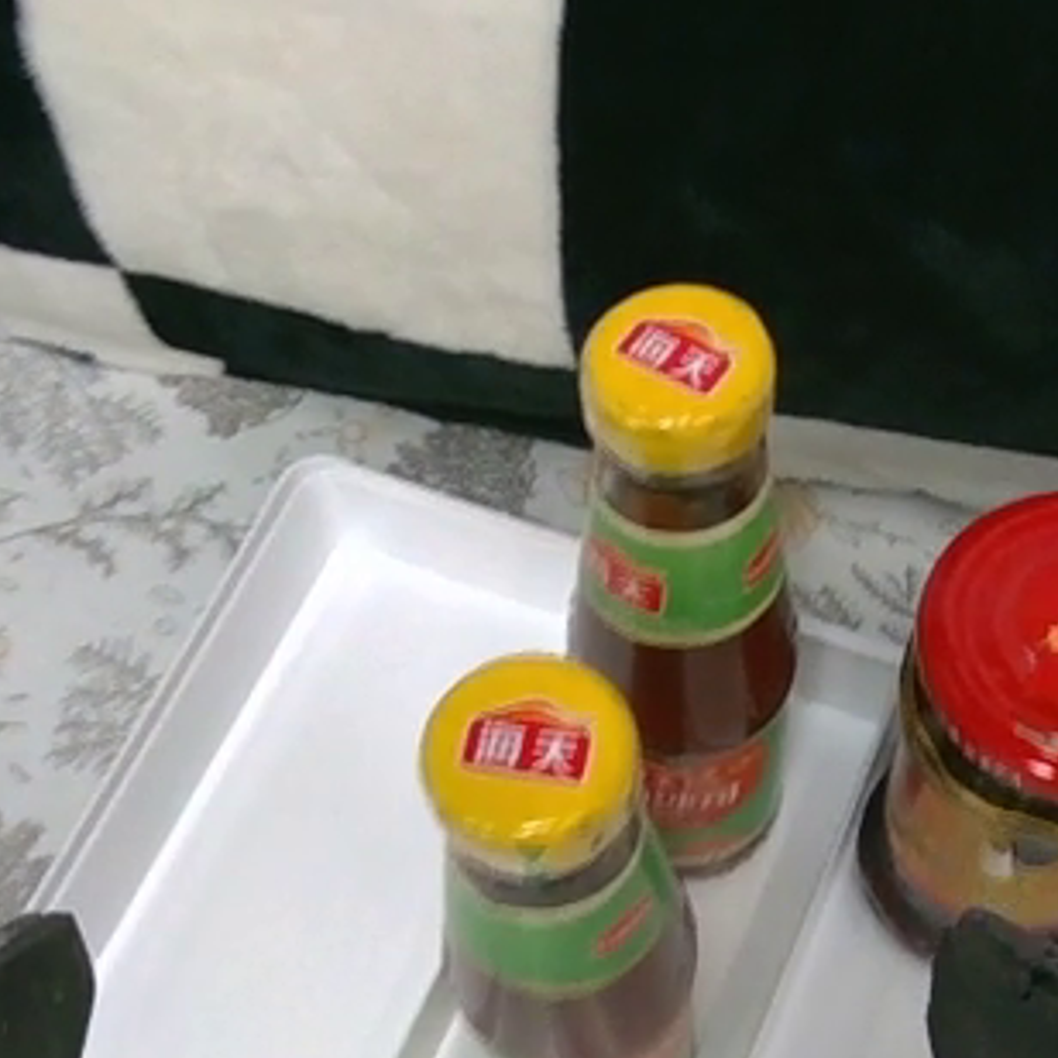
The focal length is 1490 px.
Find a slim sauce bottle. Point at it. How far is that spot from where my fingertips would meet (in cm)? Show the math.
Where the fingertips would meet: at (501, 939), depth ≈ 14.9 cm
Slim sauce bottle: at (681, 626), depth ≈ 29.3 cm
Forward = object depth - fingertip depth = 29.3 - 14.9 = 14.4 cm
Right of the fingertips ≈ 3.5 cm
Down from the fingertips ≈ -4.4 cm
Straight-line distance = sqrt(forward^2 + right^2 + down^2) = sqrt(14.4^2 + 3.5^2 + (-4.4)^2) = 15.5 cm
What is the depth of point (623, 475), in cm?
26.5
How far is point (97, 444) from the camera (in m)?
0.503
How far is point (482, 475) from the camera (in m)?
0.481
